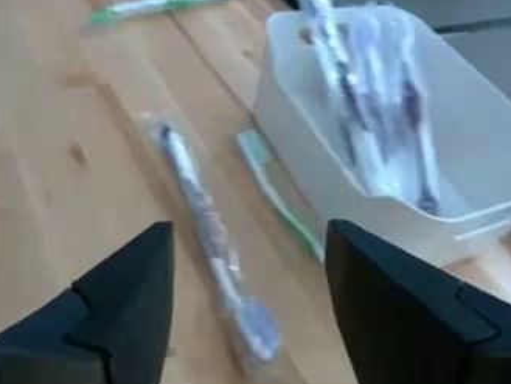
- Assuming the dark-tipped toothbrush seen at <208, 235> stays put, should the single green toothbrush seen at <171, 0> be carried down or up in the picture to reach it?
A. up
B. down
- B
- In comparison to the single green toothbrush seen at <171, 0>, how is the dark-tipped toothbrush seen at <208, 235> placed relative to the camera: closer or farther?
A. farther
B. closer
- B
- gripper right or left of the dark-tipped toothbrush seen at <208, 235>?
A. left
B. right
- B
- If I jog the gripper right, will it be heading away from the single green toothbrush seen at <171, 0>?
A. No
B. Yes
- B
